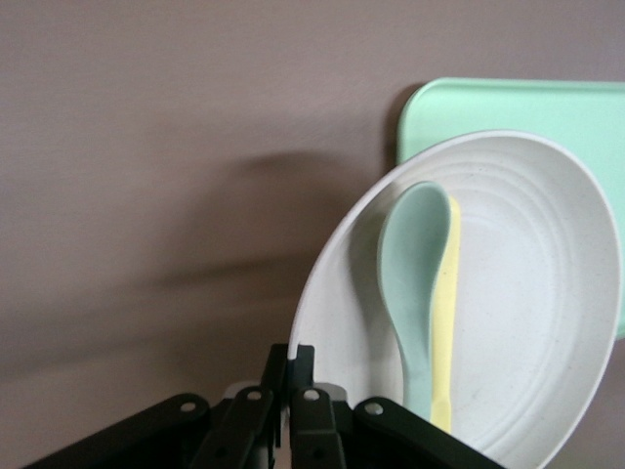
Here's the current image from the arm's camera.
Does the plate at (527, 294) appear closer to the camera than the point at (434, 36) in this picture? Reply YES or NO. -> YES
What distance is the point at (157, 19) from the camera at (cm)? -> Approx. 20cm
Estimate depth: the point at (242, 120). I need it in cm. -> Approx. 23cm
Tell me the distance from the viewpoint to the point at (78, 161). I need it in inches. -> Approx. 8in
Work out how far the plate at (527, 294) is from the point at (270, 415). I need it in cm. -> Approx. 18cm
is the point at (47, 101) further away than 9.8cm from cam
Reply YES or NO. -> YES
